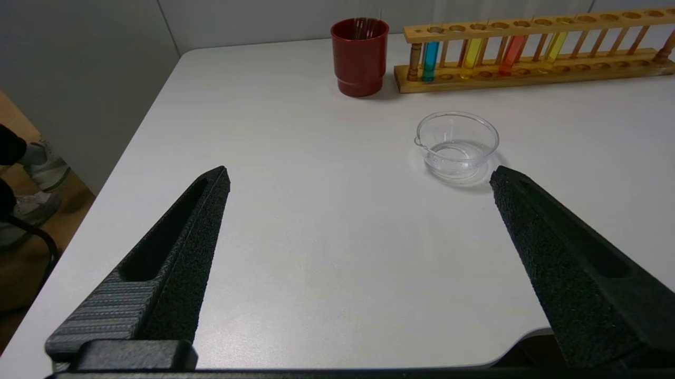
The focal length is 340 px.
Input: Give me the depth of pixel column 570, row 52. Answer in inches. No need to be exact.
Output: 22
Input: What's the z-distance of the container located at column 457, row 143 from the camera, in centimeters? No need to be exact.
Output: 42
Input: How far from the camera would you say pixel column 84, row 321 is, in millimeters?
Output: 66
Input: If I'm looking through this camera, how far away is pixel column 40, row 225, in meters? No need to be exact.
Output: 1.49
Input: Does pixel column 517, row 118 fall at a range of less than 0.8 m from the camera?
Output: Yes
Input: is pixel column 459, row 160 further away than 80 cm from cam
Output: No
